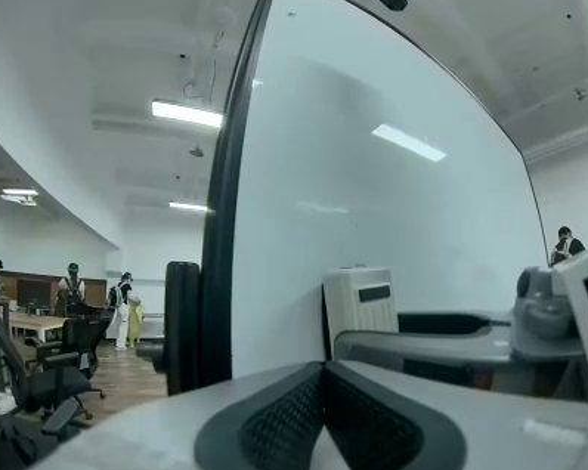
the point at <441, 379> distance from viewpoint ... 0.079 m
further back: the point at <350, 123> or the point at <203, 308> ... the point at <350, 123>
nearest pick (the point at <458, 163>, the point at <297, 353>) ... the point at <297, 353>
